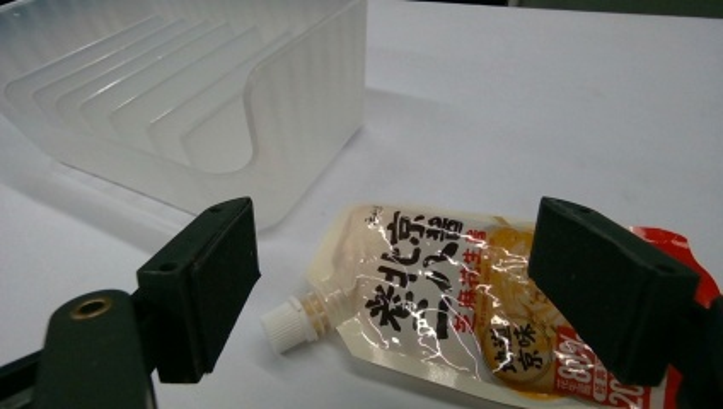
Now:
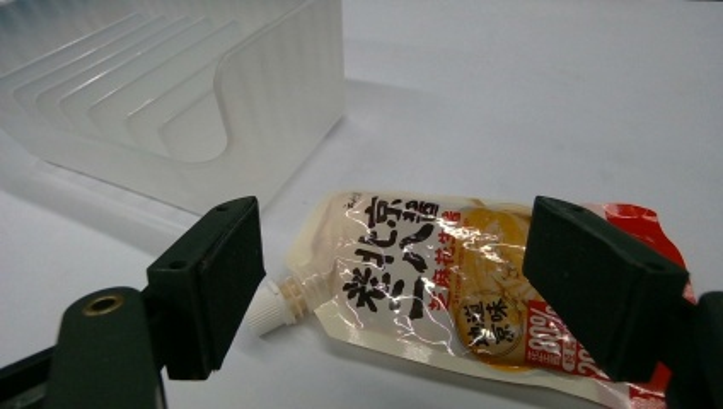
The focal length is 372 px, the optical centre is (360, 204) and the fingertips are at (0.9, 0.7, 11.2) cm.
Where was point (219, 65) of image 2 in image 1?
[249, 77]
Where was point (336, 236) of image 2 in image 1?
[358, 251]
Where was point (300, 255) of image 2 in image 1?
[321, 270]
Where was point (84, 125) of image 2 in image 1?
[103, 130]
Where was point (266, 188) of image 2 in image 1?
[286, 198]
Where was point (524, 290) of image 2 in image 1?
[553, 315]
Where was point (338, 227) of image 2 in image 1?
[360, 242]
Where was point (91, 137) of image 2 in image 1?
[111, 142]
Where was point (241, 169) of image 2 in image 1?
[264, 181]
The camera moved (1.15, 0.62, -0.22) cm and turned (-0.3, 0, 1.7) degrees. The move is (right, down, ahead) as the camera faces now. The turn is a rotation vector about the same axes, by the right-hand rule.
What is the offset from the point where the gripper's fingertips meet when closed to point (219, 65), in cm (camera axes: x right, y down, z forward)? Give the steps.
Match in image 1: (249, 77)
Lens distortion: small
With the camera's turn undone = (249, 77) rotated by (0.3, 0, -1.7) degrees = (245, 78)
Shift in x = 245 - 219 = 26 px
Pixels from centre = 245 - 360 = -115 px
Depth = (focal length * move right - pixels from centre * move ahead) / shift = (372 * 1.15 - (-115) * (-0.22)) / 26 = (427.8 - 25.3) / 26 = 402.5 / 26 = 15.5 cm
Right of the camera = (x - centre x) * depth / focal length = (219 - 360) * 15.5 / 372 = -5.9 cm
Down from the camera = (y - centre y) * depth / focal length = (65 - 204) * 15.5 / 372 = -5.8 cm
Offset = (right, down, depth) - fingertips = (-5.9, -5.8, 15.5) - (0.9, 0.7, 11.2) = (-6.8, -6.5, 4.3) cm
Would the fingertips close on that exact spot? no
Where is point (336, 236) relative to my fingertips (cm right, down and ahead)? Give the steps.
Match in image 1: (358, 251)
Lens distortion: small
With the camera's turn undone = (358, 251) rotated by (0.3, 0, -1.7) degrees = (359, 249)
Shift in x = 359 - 336 = 23 px
Pixels from centre = 359 - 360 = -1 px
Depth = (focal length * move right - pixels from centre * move ahead) / shift = (372 * 1.15 - (-1) * (-0.22)) / 23 = (427.8 - 0.22) / 23 = 427.58 / 23 = 18.6 cm
Right of the camera = (x - centre x) * depth / focal length = (336 - 360) * 18.6 / 372 = -1.2 cm
Down from the camera = (y - centre y) * depth / focal length = (236 - 204) * 18.6 / 372 = 1.6 cm
Offset = (right, down, depth) - fingertips = (-1.2, 1.6, 18.6) - (0.9, 0.7, 11.2) = (-2.1, 0.9, 7.4) cm
Would the fingertips close on that exact spot? no
